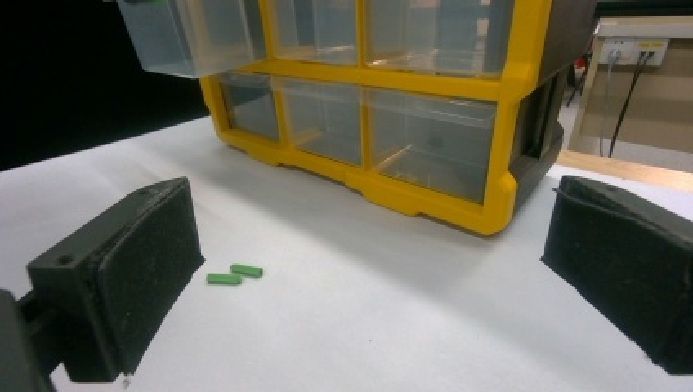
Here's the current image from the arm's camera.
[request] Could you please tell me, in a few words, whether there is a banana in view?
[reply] No, there isn't.
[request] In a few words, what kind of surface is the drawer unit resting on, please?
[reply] A flat white surface.
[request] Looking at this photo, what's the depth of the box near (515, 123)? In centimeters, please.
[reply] 23.8cm
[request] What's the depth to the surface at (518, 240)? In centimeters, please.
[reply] 27.1cm
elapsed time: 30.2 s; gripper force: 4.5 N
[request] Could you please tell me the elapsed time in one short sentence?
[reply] The elapsed time is 30.2 s.
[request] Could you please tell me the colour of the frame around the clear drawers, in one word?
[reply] Yellow
